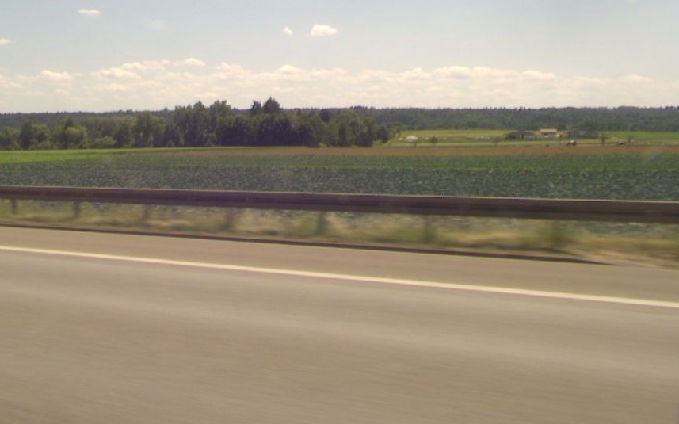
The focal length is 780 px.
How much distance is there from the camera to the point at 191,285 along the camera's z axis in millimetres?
9341

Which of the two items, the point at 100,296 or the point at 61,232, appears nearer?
the point at 100,296

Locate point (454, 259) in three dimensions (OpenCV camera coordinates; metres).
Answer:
(1.68, 0.68, 12.23)

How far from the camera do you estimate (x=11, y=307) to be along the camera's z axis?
7742mm

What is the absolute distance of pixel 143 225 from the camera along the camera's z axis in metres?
15.3

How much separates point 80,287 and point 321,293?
285 cm

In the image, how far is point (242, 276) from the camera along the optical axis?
10.1 meters

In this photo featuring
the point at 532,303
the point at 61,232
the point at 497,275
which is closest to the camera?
the point at 532,303

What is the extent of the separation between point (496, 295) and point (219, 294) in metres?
3.13

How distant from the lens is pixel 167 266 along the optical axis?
10968 millimetres

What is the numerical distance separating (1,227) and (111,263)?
6.66 metres

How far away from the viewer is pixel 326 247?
13.1 meters

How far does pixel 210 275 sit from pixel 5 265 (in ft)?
10.2

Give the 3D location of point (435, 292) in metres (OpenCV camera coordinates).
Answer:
(1.05, 0.87, 9.20)

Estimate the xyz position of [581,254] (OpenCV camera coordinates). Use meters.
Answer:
(3.52, 0.57, 12.28)

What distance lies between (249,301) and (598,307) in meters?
3.59

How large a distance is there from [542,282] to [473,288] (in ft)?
3.83

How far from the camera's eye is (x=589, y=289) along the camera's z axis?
9734 millimetres

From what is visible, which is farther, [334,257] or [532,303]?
[334,257]

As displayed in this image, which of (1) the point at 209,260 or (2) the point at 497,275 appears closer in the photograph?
(2) the point at 497,275

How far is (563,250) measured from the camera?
12.3m

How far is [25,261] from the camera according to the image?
1127 cm

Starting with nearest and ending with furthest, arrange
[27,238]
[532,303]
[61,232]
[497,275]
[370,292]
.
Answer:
[532,303] < [370,292] < [497,275] < [27,238] < [61,232]
